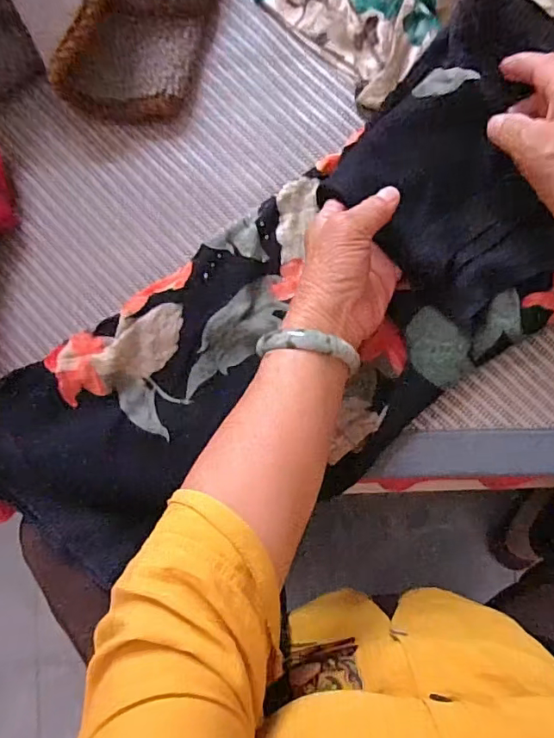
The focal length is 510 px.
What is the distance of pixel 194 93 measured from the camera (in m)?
0.47

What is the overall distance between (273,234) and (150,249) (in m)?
0.11

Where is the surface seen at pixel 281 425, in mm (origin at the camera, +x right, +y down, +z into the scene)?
(3, 36, 308)

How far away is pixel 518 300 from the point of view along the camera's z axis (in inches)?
15.28

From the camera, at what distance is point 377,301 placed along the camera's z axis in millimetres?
376

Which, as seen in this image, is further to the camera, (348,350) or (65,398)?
(65,398)

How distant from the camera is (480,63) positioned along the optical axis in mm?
399

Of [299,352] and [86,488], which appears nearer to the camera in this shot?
[299,352]

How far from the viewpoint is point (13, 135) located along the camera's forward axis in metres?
0.47

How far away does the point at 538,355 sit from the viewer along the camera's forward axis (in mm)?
404

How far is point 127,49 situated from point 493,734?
1.722 feet

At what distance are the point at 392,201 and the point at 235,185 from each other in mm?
145

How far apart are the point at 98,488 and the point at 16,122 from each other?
0.31 metres

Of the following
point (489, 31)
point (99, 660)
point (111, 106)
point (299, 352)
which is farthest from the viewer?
point (111, 106)

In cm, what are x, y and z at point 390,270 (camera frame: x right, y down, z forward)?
(9.0, -7.4, 40.2)

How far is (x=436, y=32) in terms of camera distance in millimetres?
414

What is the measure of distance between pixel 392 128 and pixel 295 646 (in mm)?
414

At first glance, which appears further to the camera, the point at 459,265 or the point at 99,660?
the point at 459,265

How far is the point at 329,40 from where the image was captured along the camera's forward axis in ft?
1.48

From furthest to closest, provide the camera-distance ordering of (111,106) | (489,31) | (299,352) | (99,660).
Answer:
(111,106) > (489,31) > (299,352) > (99,660)

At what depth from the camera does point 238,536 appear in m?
0.27

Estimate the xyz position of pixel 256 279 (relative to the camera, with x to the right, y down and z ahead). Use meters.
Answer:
(-0.015, -0.070, 0.427)

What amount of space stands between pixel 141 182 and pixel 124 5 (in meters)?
0.12
